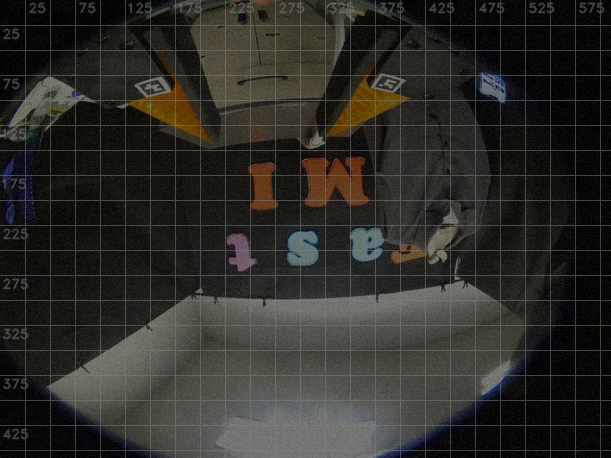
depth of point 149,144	3 ft
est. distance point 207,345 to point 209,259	6 ft
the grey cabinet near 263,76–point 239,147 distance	3 ft
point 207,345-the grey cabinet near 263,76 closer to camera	The grey cabinet near 263,76
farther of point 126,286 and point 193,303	Point 193,303
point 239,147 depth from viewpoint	4 ft
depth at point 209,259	5 ft
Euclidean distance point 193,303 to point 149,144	7 ft
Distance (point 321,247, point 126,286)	4 ft
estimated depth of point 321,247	4 ft
